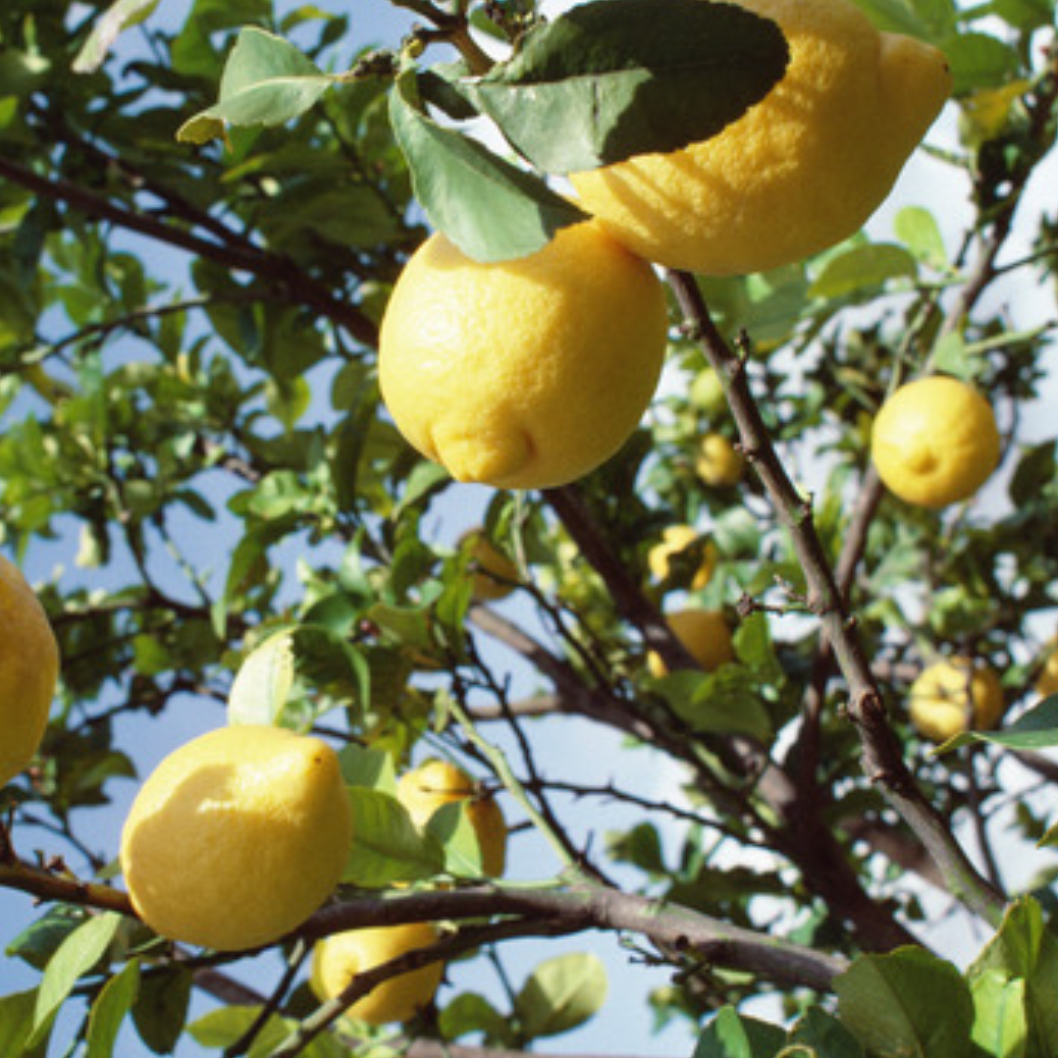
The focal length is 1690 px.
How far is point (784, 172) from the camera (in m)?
0.37
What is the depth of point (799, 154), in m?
0.37
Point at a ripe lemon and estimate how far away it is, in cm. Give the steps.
Location: (781, 142)
Endpoints: (637, 252), (918, 41)
Apparent size = sqrt((918 - 637)^2 + (252 - 41)^2) = 351 px
True size ≈ 7.8 cm
Depth = focal length * true size / apparent size = 1690 * 7.8 / 351 = 37.6 cm
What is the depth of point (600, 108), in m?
0.32
